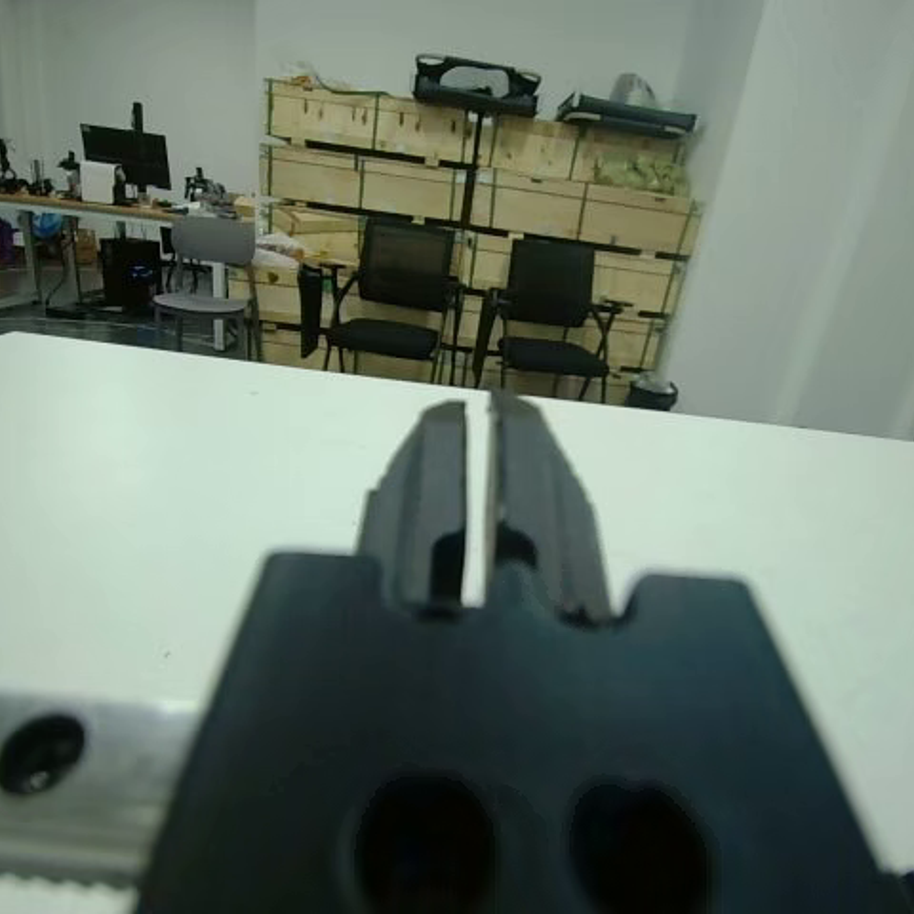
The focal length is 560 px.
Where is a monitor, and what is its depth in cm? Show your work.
Location: (126, 158)
Endpoints: (84, 154), (167, 161)
Apparent size = sqrt((167 - 84)^2 + (161 - 154)^2) = 83 px
Actual size: about 46.3 cm
Distance from the camera = focal length * actual size / apparent size = 560 * 46.3 / 83 = 312.4 cm
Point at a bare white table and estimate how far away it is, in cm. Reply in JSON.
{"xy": [884, 553], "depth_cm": 40.3}
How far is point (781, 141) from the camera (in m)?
2.47
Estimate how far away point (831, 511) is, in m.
0.46
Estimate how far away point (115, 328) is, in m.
3.16
